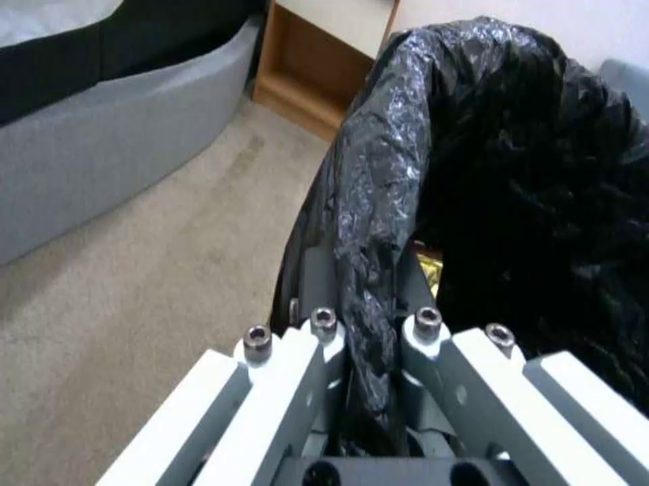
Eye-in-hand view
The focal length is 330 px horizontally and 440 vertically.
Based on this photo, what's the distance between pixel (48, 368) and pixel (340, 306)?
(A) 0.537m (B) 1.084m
(A) 0.537m
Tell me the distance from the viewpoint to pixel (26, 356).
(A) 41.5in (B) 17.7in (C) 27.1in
(B) 17.7in
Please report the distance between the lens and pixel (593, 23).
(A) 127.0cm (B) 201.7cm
(A) 127.0cm
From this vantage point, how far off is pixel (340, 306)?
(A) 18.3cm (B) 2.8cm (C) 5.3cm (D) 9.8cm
(D) 9.8cm
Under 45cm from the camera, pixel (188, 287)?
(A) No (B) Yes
(A) No
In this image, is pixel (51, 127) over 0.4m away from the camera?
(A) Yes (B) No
(A) Yes
